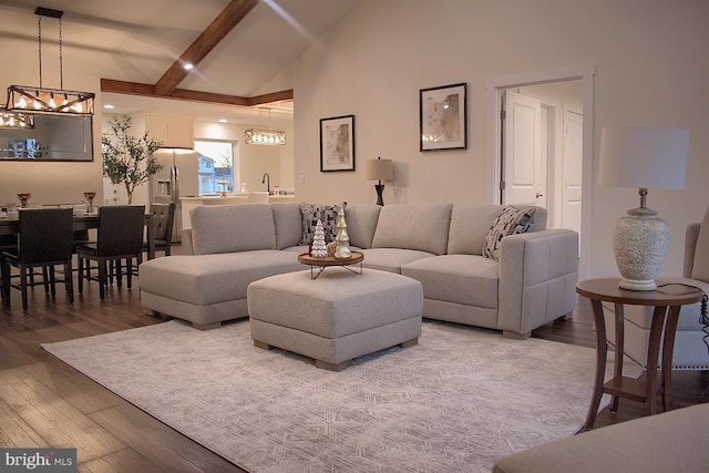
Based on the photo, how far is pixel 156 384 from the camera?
3.03 m

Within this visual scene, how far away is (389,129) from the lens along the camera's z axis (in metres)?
6.94

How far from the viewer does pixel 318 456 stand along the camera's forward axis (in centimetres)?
218

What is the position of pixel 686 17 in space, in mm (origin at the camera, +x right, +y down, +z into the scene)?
(2746, -1816, 4703)

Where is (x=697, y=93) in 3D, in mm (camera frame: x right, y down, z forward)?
(2838, -1183, 4703)

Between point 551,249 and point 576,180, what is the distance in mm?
4391

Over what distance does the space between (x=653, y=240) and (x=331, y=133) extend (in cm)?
560

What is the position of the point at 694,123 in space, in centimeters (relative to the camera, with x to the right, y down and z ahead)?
(283, -94, 473)

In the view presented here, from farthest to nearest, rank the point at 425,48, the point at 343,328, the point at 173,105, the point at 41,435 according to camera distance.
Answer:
the point at 173,105, the point at 425,48, the point at 343,328, the point at 41,435

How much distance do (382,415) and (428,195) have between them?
14.1 feet

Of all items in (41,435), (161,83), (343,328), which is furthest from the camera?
(161,83)

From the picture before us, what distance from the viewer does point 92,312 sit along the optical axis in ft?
15.8

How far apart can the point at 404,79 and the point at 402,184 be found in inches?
48.8

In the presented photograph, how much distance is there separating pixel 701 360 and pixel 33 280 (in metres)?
6.33

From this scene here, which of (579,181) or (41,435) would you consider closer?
(41,435)

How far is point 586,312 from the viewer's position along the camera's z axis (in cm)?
462

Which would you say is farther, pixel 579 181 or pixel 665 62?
pixel 579 181

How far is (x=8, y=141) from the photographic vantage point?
266 inches

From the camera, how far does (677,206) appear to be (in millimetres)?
4836

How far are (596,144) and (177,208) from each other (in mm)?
7383

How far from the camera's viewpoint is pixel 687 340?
9.42 ft

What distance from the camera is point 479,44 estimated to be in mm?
6016

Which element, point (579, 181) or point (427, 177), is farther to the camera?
point (579, 181)
